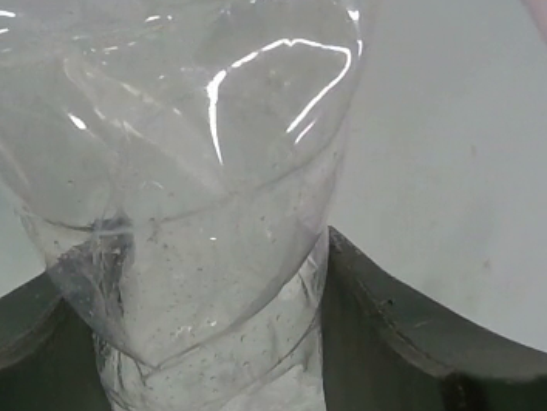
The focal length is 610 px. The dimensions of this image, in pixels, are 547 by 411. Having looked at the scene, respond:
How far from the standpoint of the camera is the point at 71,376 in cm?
9.2

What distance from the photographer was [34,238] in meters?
0.33

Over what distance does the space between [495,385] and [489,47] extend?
1.903 feet

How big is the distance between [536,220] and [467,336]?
21.77 inches

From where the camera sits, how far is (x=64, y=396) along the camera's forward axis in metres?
0.09

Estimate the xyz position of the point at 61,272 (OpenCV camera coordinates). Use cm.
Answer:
(-3.9, 1.2, 10.9)

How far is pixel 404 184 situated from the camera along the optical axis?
1.626 feet

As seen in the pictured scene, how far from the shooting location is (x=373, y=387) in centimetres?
8.8

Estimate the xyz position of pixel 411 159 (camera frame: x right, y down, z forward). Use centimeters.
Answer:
(11.2, -3.8, 50.4)

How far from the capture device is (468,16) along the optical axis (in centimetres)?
56.3

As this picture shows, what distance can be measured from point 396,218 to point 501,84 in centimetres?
19.5

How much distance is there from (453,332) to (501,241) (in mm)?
505

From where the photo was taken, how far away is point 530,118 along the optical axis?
1.969ft

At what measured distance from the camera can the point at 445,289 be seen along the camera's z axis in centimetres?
51.2

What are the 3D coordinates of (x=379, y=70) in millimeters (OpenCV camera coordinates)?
(85, -110, 492)

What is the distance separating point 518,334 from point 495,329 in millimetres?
32

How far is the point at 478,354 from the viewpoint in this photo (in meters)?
0.07

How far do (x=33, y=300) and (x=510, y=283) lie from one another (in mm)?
531
